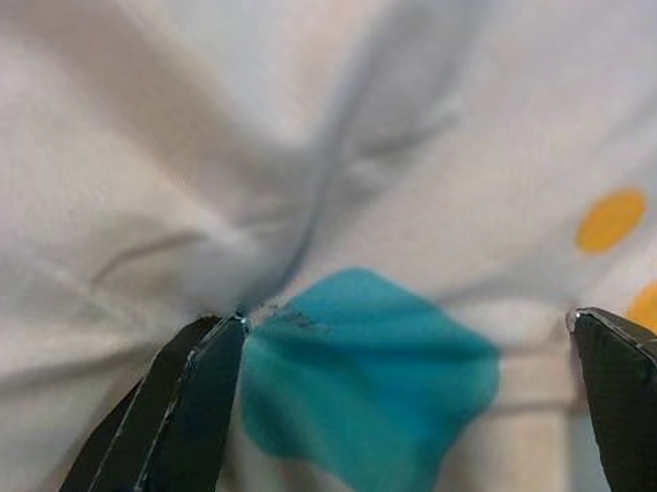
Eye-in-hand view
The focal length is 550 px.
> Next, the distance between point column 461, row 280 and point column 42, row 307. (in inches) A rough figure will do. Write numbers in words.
Three inches
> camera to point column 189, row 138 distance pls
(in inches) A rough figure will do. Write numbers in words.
Three inches
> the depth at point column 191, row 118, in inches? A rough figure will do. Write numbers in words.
Three inches
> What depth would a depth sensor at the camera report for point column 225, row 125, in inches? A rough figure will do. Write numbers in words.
Three inches
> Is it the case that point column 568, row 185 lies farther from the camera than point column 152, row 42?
Yes
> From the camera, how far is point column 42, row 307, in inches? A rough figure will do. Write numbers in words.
Three inches
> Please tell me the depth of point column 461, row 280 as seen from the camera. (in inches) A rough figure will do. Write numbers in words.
Four inches
